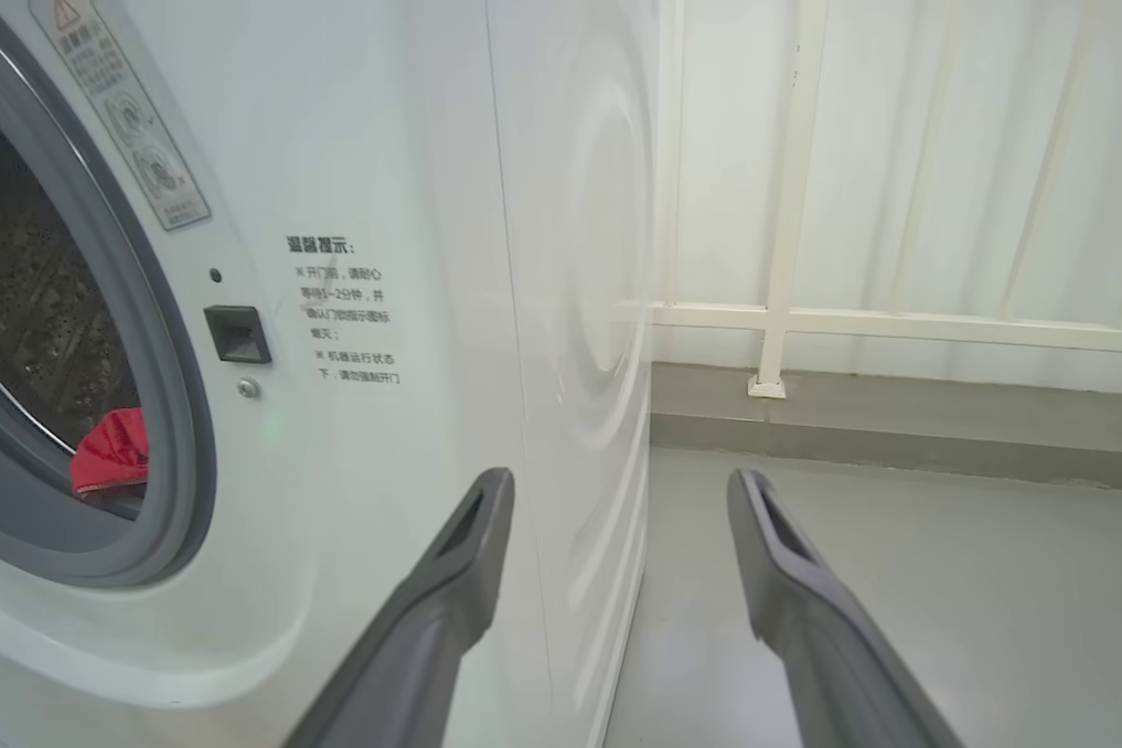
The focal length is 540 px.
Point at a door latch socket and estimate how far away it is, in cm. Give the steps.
Pixel: (235, 330)
Endpoints: (229, 305), (245, 363)
Apparent span = sqrt((245 - 229)^2 + (363 - 305)^2) = 60 px
Real span ≈ 2.2 cm
Distance = focal length * real span / apparent span = 540 * 2.2 / 60 = 19.8 cm
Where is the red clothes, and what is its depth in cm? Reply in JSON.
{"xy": [113, 452], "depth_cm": 34.7}
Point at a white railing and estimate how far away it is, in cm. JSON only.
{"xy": [780, 320], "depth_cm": 96.8}
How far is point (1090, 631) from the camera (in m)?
0.599
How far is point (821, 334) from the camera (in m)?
1.067
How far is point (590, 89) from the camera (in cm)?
26.6
